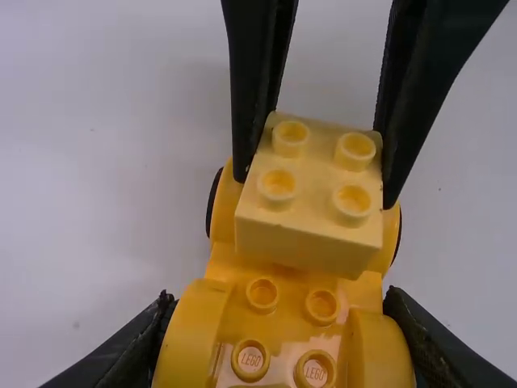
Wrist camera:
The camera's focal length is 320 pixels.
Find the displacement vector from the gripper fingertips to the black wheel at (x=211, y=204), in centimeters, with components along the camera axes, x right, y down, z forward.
(-1.8, -3.2, 1.0)

